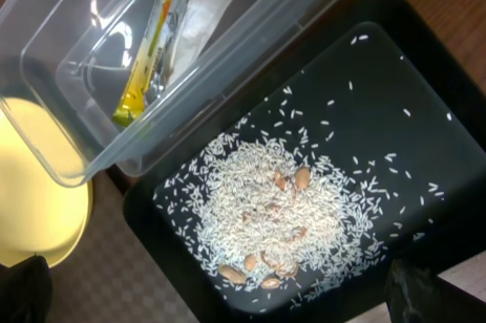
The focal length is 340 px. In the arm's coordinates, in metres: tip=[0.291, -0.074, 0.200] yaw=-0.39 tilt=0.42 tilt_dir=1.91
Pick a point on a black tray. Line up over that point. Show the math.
Black tray: at (474, 158)
Spot straight below the gripper: (284, 177)
Error right in the picture ≈ 0.140 m
Error up in the picture ≈ 0.021 m
Picture right, in the arm's axes = (cos(yaw), sin(yaw)) = (cos(-0.39), sin(-0.39)) = (0.925, -0.380)
Picture up, in the arm's axes = (-sin(yaw), cos(yaw)) = (0.380, 0.925)
Move = error right * picture right + error up * picture up = 0.140 * (0.925, -0.380) + 0.021 * (0.380, 0.925) = (0.137, -0.034) m
New position = tip + move = (0.291, -0.074) + (0.137, -0.034) = (0.428, -0.108) m
Distance to move = sqrt(0.137^2 + (-0.034)^2) = 0.141 m
Lined up to begin with (within 0.02 m)? 0.141 >= 0.02, so no
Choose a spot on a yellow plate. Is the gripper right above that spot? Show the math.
Yellow plate: at (22, 213)
Spot straight below the gripper: (284, 177)
Error right in the picture ≈ -0.287 m
Error up in the picture ≈ -0.056 m
Picture right, in the arm's axes = (cos(yaw), sin(yaw)) = (cos(-0.39), sin(-0.39)) = (0.925, -0.380)
Picture up, in the arm's axes = (-sin(yaw), cos(yaw)) = (0.380, 0.925)
Move = error right * picture right + error up * picture up = -0.287 * (0.925, -0.380) + (-0.056) * (0.380, 0.925) = (-0.287, 0.057) m
New position = tip + move = (0.291, -0.074) + (-0.287, 0.057) = (0.004, -0.017) m
Distance to move = sqrt((-0.287)^2 + 0.057^2) = 0.293 m
Lined up (within 0.02 m)? 0.293 >= 0.02, so no
